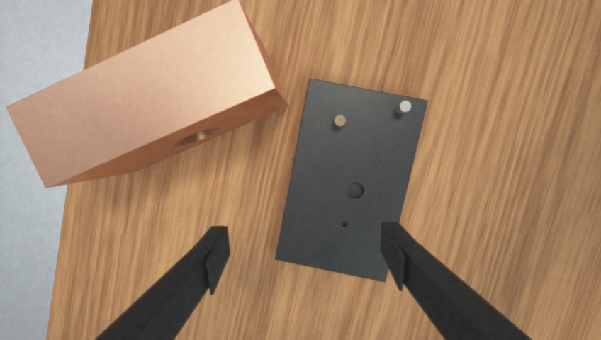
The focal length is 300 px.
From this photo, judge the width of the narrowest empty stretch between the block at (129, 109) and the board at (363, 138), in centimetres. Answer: 1.3
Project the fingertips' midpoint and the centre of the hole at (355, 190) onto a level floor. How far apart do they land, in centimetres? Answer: 3.7
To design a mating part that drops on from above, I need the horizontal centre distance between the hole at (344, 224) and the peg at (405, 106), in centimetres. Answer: 10.3
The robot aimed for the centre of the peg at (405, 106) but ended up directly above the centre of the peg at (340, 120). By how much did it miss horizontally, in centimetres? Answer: 4.9
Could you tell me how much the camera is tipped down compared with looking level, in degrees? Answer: 83
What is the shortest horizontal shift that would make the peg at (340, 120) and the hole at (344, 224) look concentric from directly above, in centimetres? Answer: 8.4
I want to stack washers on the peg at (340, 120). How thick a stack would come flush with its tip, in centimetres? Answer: 1.1
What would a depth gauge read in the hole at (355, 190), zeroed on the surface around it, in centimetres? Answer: 0.5
